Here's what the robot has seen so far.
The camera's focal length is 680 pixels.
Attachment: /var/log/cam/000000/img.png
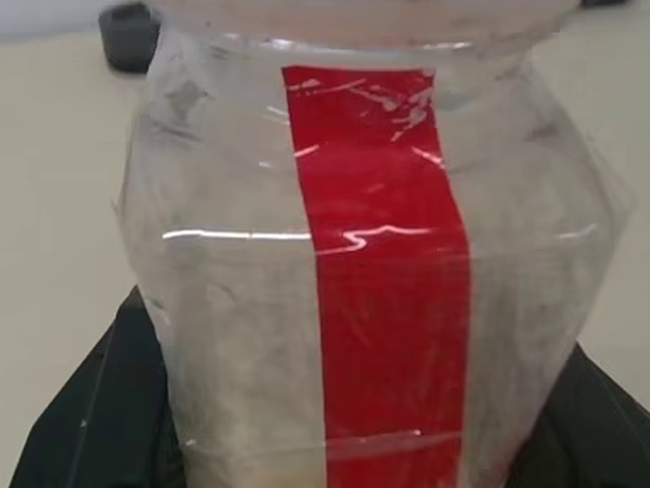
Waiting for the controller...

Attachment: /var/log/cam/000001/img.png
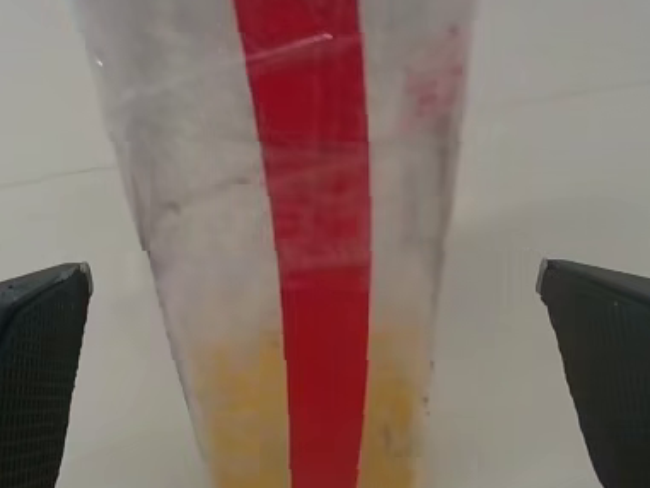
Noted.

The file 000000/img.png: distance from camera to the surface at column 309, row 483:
0.065 meters.
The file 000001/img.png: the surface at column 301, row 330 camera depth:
0.101 meters.
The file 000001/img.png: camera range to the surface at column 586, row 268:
0.099 meters.
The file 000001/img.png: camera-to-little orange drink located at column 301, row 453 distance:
0.119 meters.
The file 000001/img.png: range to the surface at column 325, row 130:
0.082 meters.
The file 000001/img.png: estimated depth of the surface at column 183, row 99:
0.080 meters.
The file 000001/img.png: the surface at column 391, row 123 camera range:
0.088 meters.
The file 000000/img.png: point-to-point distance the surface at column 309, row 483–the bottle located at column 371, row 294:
0.020 meters.
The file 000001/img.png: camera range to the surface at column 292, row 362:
0.105 meters.
